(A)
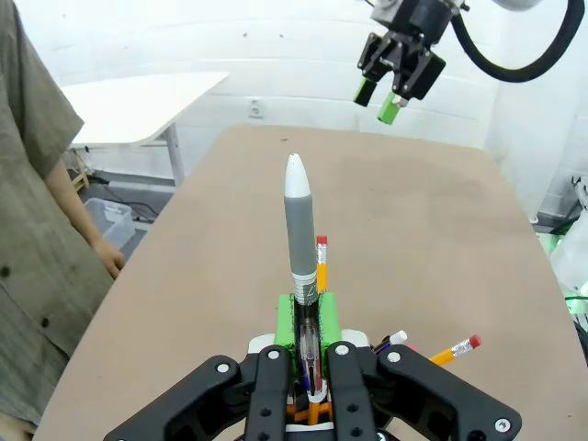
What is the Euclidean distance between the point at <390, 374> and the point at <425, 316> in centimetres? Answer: 27.2 cm.
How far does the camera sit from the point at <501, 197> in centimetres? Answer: 51.8 cm.
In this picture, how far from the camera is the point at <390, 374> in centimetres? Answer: 9.3 cm.
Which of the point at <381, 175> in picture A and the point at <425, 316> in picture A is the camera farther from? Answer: The point at <381, 175> in picture A.
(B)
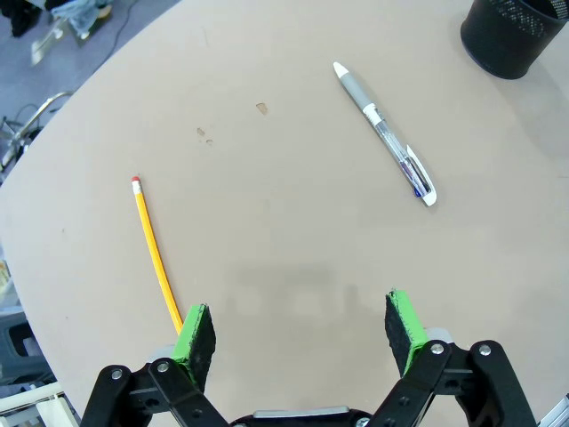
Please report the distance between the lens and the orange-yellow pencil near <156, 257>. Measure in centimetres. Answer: 26.2 cm.
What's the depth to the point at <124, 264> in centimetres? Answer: 27.2 cm.
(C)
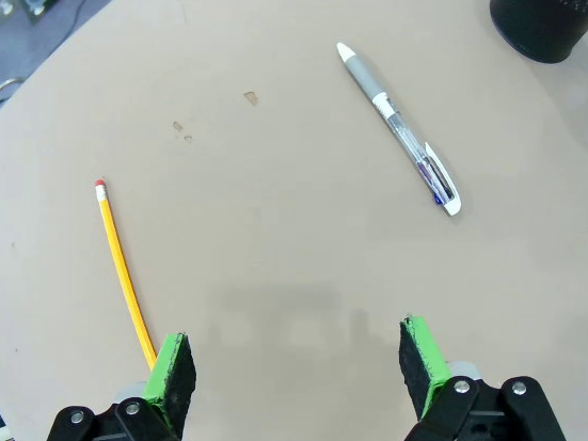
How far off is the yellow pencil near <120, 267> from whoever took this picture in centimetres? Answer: 25.9 cm.
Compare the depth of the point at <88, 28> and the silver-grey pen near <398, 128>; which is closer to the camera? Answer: The silver-grey pen near <398, 128>.
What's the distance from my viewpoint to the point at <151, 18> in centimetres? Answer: 29.4 cm.
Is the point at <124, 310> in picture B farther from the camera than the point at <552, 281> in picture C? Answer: Yes.
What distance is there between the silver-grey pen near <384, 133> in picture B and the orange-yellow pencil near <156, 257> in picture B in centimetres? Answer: 21.8 cm.
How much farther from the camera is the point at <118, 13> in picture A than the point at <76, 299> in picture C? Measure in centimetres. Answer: 95.7 cm.
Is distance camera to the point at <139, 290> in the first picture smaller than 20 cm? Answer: No.
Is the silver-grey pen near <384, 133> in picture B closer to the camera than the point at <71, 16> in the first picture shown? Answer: Yes.
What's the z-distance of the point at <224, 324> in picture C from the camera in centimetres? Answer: 24.9 cm.
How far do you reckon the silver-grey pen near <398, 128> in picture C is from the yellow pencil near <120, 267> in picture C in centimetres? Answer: 21.7 cm.
